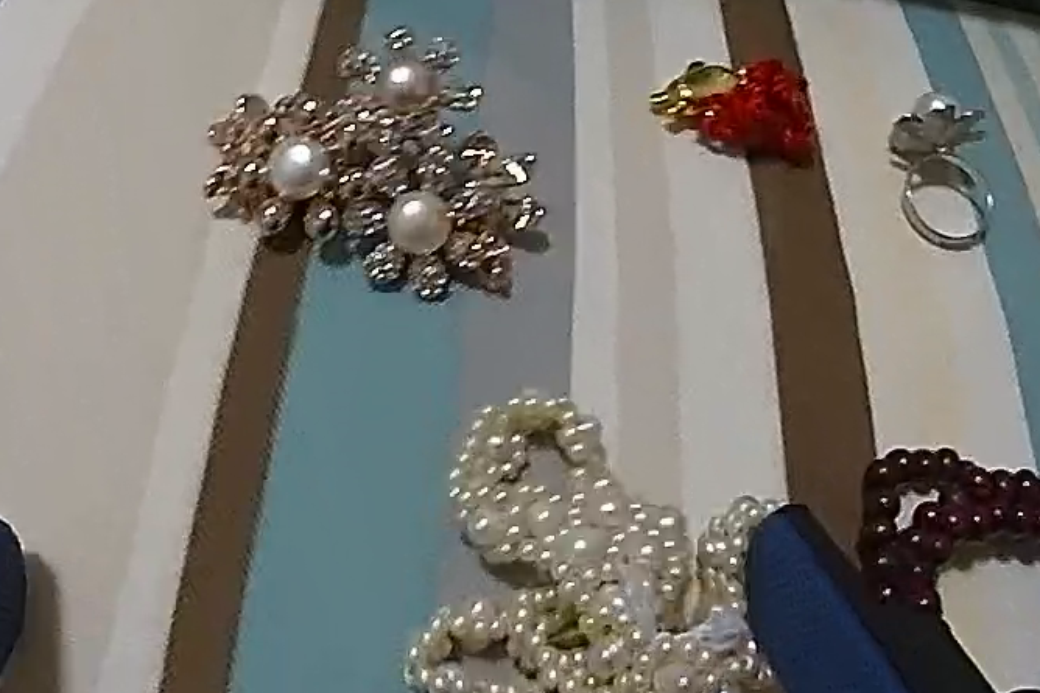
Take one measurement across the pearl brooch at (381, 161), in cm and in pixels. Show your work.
Actual span ~ 3.6 cm
Edge pixels: (344, 247), (435, 40)
Span in pixels = sqrt((435 - 344)**2 + (247 - 40)**2) = 226 px
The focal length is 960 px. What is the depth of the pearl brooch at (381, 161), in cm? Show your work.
Depth = focal length * actual span / span in pixels = 960 * 3.6 / 226 = 15.3 cm
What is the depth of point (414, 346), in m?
0.140
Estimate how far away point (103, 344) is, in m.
0.137
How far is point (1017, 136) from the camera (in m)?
0.179
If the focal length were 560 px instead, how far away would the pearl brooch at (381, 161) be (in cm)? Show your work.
Depth = focal length * actual span / span in pixels = 560 * 3.6 / 226 = 8.9 cm
